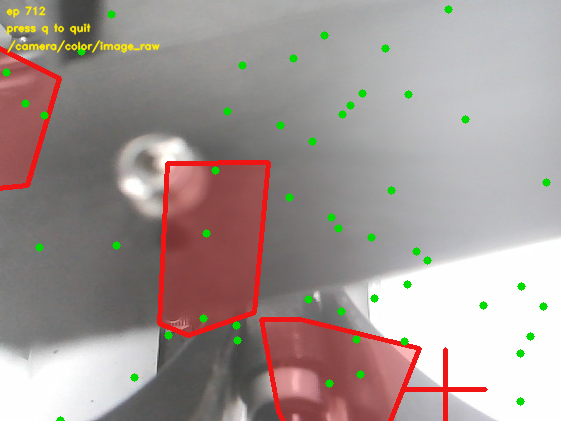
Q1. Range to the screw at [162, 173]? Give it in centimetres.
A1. approx. 13.6 centimetres

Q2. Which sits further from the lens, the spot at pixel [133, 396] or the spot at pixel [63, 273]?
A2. the spot at pixel [63, 273]

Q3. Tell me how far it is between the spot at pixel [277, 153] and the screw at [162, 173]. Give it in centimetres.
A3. approx. 3.7 centimetres

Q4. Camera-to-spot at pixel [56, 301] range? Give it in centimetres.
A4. approx. 13.2 centimetres

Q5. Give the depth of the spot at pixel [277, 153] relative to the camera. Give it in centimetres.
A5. approx. 13.3 centimetres

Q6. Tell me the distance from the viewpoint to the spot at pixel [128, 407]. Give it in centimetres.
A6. approx. 6.5 centimetres

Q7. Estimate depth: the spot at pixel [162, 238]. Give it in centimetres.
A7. approx. 12.7 centimetres

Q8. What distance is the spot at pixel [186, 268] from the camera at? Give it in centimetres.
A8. approx. 12.1 centimetres

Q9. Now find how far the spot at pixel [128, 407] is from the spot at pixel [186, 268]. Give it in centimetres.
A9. approx. 5.7 centimetres

